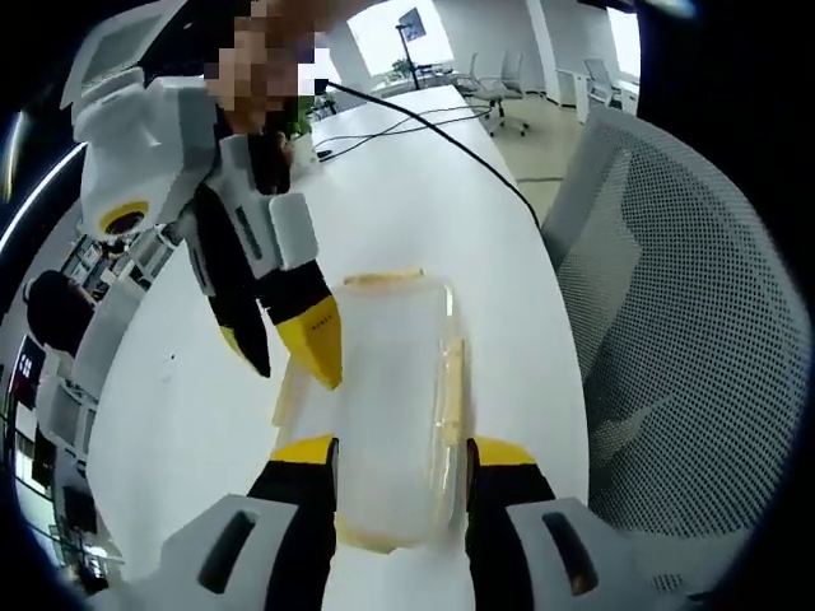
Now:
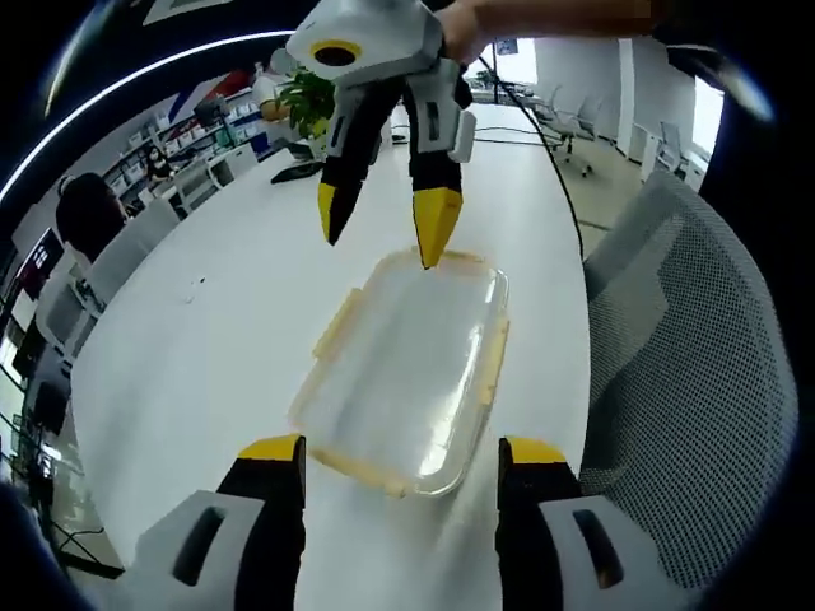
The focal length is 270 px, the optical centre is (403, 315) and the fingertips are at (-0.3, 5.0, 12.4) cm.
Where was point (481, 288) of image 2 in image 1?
[433, 302]
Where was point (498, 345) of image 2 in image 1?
[457, 370]
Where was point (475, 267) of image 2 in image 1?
[419, 284]
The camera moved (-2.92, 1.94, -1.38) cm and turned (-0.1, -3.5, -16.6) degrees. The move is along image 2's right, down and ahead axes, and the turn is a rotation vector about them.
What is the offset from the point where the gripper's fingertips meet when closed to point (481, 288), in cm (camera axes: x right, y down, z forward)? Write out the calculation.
Same point in image 1: (433, 302)
Lens distortion: too large to triangulate
Estimated depth ≈ 20.2 cm
Right of the camera ≈ 6.0 cm
Down from the camera ≈ -2.1 cm
Offset = (right, down, depth) − fingertips = (6.0, -2.1, 20.2) − (-0.3, 5.0, 12.4) = (6.3, -7.1, 7.8) cm
Would the fingertips close on that exact spot? no
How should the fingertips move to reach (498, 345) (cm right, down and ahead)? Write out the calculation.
Same point in image 1: (457, 370)
Lens distortion: too large to triangulate
Estimated depth ≈ 16.6 cm
Right of the camera ≈ 6.1 cm
Down from the camera ≈ 2.0 cm
Offset = (right, down, depth) − fingertips = (6.1, 2.0, 16.6) − (-0.3, 5.0, 12.4) = (6.4, -3.0, 4.2) cm
Would the fingertips close on that exact spot? no
